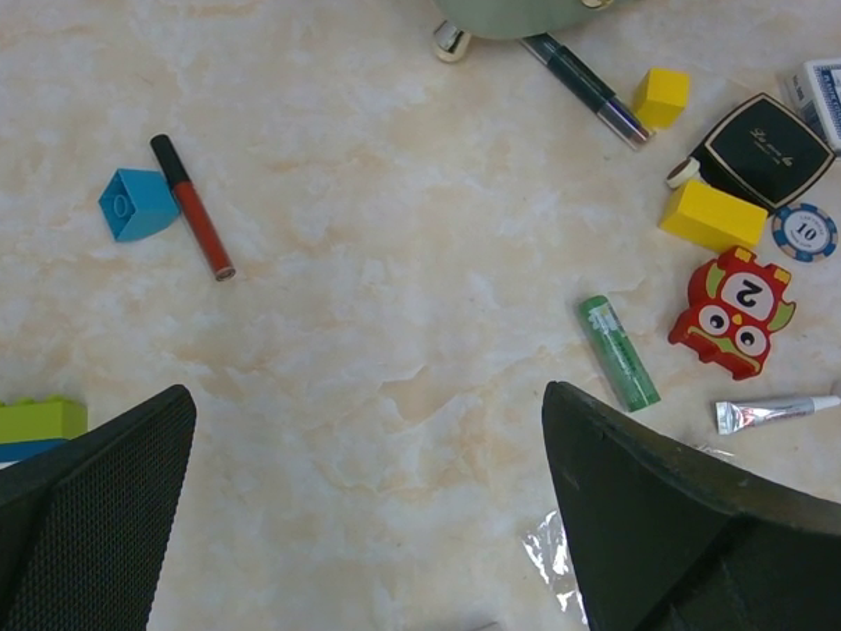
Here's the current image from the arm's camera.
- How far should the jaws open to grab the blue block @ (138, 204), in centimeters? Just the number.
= 4.2
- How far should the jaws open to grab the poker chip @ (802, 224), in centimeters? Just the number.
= 4.1
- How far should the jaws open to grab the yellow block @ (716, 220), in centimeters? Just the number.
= 3.2
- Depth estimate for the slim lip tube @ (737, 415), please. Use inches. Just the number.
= 13.4
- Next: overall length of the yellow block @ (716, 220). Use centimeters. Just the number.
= 5.5
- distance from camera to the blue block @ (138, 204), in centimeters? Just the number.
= 34.8
